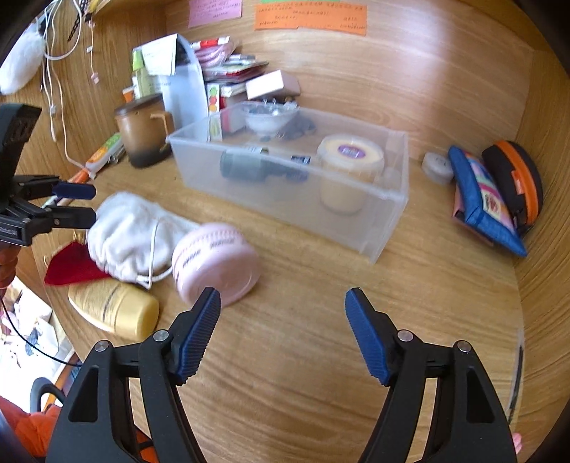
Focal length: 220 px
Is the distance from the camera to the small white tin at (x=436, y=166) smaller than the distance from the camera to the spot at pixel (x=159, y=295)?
no
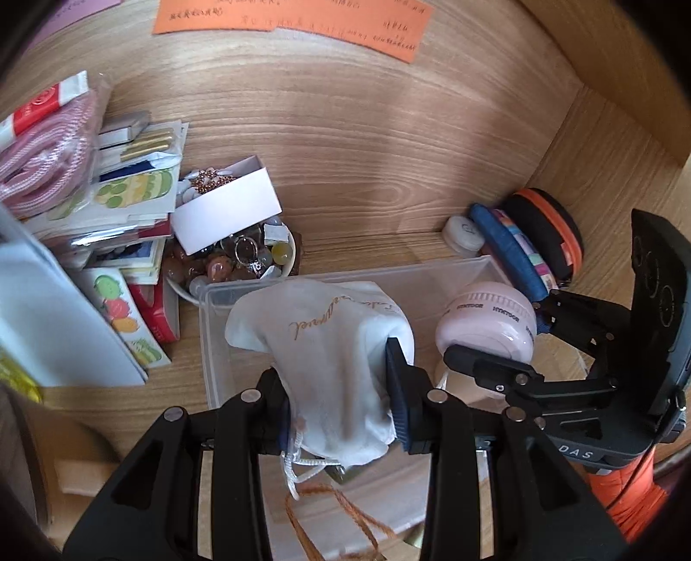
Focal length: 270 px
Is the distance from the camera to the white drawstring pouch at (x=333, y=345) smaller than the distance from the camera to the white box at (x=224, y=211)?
yes
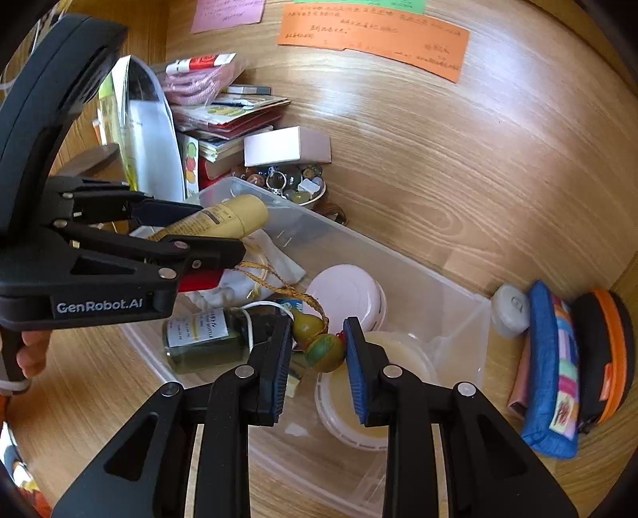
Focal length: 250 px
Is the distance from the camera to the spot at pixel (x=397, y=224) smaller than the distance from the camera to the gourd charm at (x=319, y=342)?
no
